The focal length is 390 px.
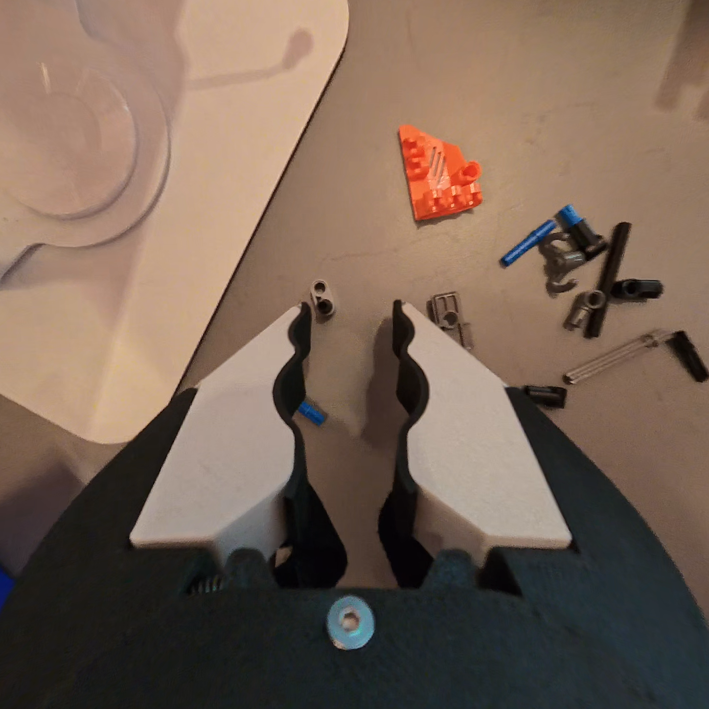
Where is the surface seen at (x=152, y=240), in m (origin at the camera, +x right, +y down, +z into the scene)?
(-0.087, -0.049, 0.169)

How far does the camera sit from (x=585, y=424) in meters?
0.168

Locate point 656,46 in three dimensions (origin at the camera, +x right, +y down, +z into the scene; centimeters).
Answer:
(11.9, -12.2, 15.4)

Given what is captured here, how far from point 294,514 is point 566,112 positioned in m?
0.181

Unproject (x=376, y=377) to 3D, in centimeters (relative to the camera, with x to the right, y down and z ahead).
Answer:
(0.9, 1.0, 17.2)

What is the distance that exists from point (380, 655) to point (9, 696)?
0.044 metres

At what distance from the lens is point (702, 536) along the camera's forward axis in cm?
16.8

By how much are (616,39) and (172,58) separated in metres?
0.180

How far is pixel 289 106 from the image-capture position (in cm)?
16.1

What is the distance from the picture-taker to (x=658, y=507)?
169 millimetres

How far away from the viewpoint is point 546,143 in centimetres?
16.0

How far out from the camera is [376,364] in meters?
0.171

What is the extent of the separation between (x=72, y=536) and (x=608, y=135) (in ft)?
0.692

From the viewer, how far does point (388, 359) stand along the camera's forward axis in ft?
0.561

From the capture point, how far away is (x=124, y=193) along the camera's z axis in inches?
6.44

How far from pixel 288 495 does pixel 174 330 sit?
127mm

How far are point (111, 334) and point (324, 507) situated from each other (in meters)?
0.122

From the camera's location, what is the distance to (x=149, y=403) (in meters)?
0.175
